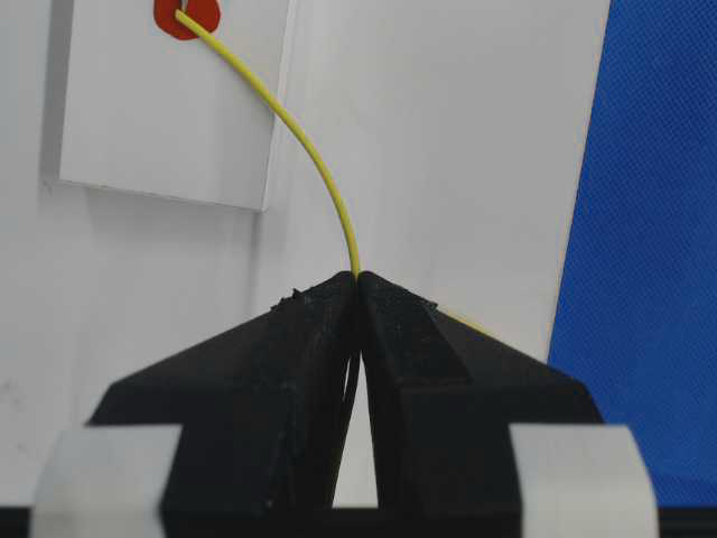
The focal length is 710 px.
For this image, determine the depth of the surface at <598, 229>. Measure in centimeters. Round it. 22 centimeters
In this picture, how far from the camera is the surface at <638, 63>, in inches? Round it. 8 inches
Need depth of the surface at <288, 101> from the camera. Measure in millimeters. 207 millimeters
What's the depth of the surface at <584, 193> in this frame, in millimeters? 219 millimeters
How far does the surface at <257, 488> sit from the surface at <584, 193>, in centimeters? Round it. 18 centimeters
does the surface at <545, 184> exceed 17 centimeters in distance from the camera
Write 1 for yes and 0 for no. 1
